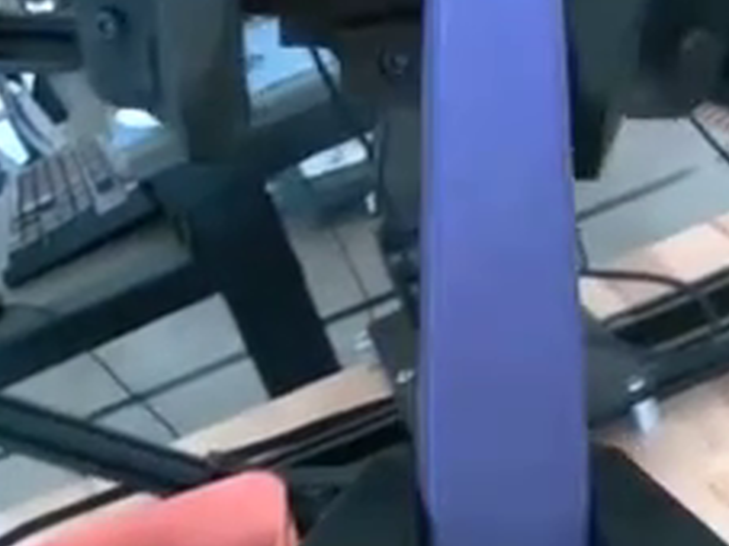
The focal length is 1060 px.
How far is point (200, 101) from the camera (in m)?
0.173
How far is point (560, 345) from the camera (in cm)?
9.8
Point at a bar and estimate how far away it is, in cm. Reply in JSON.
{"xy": [489, 290], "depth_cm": 10.1}
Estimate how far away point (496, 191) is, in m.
0.105
